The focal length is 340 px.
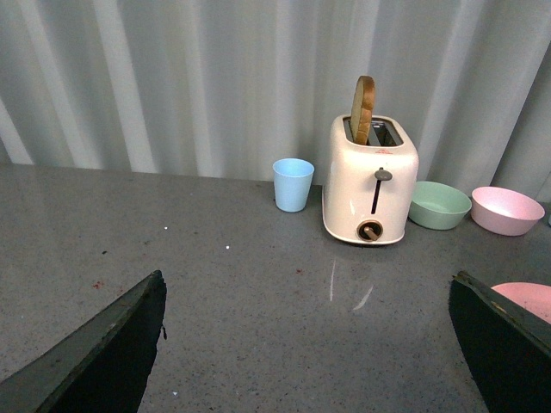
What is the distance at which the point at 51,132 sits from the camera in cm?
78.1

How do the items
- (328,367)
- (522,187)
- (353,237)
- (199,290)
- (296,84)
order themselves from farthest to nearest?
(522,187) > (296,84) > (353,237) > (199,290) > (328,367)

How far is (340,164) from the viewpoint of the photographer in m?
0.516

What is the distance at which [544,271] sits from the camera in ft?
1.774

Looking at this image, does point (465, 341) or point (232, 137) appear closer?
point (465, 341)

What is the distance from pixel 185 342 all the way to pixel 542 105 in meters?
0.730

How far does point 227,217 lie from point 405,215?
0.313 m

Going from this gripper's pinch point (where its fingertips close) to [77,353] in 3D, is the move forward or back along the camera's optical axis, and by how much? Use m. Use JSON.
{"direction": "back", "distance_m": 0.036}

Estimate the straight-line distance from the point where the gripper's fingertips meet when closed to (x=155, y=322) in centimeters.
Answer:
4.3

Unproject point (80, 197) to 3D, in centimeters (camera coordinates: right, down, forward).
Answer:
(-39.2, -2.8, 68.8)

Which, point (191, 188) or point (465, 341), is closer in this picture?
point (465, 341)

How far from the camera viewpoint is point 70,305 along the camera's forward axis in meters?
0.448

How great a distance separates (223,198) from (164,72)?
0.278 metres

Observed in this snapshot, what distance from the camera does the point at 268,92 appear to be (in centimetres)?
67.0

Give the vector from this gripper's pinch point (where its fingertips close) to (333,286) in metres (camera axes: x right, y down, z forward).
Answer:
(0.075, 0.088, 0.394)

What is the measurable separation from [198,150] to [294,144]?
0.208 meters

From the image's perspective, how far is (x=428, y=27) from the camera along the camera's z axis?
602mm

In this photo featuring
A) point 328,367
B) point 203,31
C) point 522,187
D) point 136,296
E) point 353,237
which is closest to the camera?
point 136,296

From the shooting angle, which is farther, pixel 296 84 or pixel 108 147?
pixel 108 147

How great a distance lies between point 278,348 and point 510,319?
1.175 feet

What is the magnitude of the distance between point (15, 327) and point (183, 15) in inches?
21.36

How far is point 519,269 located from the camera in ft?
1.779

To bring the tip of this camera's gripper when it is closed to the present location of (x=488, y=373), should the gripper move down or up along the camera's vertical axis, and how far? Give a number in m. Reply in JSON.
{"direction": "down", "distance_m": 0.019}

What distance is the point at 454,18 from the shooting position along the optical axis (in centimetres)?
56.8

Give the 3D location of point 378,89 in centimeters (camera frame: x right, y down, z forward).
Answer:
(20.3, -23.9, 67.3)

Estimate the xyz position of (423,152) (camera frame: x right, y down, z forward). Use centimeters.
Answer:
(30.9, -12.3, 71.5)

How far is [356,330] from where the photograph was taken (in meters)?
0.429
